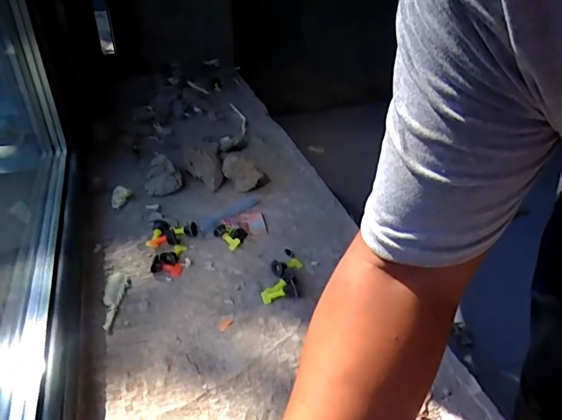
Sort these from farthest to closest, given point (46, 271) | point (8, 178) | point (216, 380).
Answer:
point (8, 178)
point (46, 271)
point (216, 380)

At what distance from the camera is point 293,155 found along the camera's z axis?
1314 millimetres

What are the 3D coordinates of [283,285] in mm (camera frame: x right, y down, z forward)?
(5, 139, 846)

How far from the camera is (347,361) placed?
0.35 meters

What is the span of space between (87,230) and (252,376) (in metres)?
0.50

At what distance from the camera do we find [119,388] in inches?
26.73

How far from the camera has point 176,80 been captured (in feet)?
5.60

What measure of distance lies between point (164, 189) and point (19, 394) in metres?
0.52

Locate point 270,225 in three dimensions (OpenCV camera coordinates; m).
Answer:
(-0.023, 0.035, 1.022)

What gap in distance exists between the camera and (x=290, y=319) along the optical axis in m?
0.78

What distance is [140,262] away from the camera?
922mm

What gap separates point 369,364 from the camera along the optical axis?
350 mm

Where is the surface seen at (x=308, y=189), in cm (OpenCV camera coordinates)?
(6.9, -5.1, 114.6)

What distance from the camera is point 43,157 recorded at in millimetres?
1172

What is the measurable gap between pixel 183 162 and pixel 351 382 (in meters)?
0.92

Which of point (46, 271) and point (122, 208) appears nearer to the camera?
point (46, 271)

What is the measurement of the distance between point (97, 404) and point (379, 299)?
0.50 metres

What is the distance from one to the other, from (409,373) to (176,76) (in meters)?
1.59

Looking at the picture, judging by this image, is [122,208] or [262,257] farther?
[122,208]

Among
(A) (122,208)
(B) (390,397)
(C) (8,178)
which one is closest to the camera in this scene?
(B) (390,397)

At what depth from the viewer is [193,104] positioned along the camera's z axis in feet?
4.99

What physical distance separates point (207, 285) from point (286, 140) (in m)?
0.64

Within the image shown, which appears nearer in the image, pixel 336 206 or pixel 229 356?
pixel 229 356
